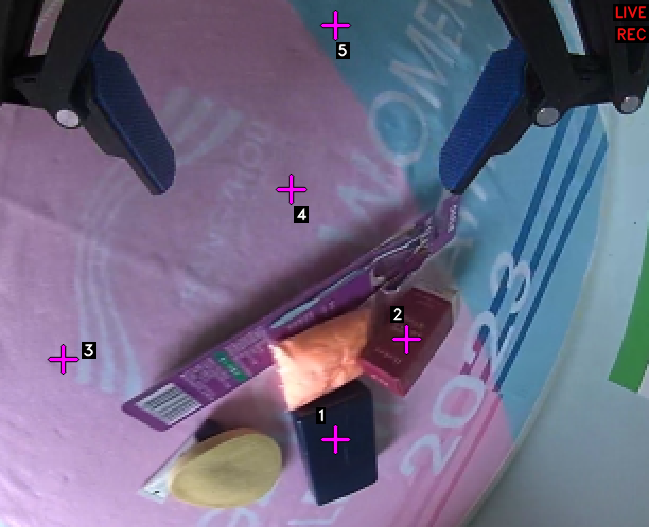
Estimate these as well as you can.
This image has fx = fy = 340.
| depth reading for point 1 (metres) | 0.19 |
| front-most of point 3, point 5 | point 3 |
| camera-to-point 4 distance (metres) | 0.18 |
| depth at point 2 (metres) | 0.18 |
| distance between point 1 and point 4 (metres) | 0.15 |
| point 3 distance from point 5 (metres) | 0.24 |
